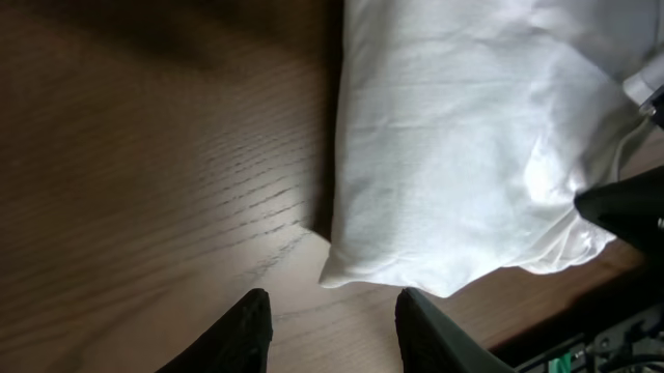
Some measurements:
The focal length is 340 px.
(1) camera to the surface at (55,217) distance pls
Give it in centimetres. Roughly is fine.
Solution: Looks like 17 cm.
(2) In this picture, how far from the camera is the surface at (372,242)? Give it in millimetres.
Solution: It's about 180 mm away.
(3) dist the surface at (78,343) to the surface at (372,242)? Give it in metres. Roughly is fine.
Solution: About 0.19 m apart.
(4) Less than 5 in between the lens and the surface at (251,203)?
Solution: No.
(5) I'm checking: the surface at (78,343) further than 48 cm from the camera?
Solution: No.
